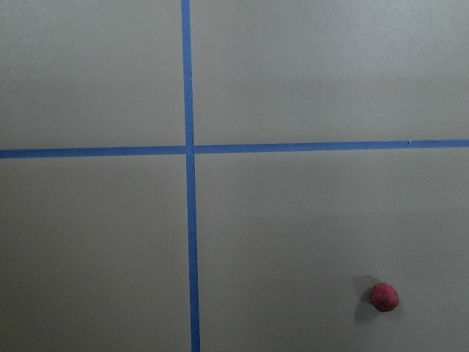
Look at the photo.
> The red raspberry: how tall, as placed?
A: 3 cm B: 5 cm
A
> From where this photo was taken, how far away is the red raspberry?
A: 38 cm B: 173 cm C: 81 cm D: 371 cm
A
